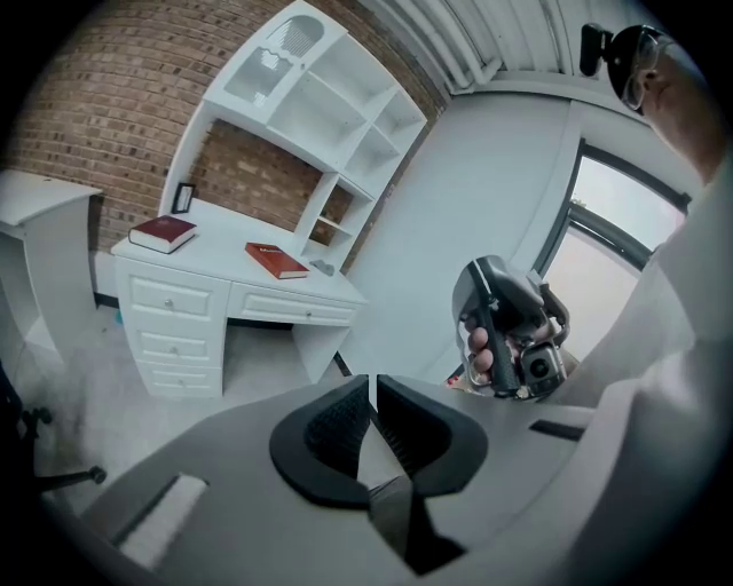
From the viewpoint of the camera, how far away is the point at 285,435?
47 mm

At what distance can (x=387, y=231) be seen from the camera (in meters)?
1.313

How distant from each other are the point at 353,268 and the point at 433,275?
719 millimetres

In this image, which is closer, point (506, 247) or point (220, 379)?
point (220, 379)

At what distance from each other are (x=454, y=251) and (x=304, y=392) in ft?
3.496

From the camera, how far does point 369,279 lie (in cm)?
135.8

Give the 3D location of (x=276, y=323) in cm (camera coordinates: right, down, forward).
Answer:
(-79.8, 27.6, 136.7)

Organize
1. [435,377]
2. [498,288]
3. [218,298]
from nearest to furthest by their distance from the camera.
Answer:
[498,288], [218,298], [435,377]

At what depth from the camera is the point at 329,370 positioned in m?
1.330

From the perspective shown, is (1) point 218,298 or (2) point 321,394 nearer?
(2) point 321,394

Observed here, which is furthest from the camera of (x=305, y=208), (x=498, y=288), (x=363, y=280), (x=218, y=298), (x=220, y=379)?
(x=363, y=280)

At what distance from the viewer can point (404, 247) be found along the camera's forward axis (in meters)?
1.187

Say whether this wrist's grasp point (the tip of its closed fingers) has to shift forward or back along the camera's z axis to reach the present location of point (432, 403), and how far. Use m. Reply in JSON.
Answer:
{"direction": "back", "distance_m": 0.043}

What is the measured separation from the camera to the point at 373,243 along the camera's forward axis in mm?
1386

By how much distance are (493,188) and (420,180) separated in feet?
1.806

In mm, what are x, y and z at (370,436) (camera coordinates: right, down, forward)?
(2, 956, 943)

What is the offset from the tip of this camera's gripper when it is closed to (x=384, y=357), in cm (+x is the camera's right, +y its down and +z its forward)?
(9.0, 40.9, 104.6)

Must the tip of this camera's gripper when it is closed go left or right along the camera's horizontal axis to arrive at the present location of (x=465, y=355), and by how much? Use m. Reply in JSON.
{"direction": "right", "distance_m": 0.083}

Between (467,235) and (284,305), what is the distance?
1.015 m

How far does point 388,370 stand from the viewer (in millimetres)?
1115

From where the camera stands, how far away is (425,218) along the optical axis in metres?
1.112

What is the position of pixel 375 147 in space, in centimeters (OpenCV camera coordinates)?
(3.2, -93.2, 93.2)

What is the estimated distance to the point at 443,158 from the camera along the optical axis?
3.504 feet

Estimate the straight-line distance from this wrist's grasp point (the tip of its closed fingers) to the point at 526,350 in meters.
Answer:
0.164

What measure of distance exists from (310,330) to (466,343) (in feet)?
4.027

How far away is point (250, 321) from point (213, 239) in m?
0.849

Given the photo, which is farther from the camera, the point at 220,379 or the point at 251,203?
the point at 251,203
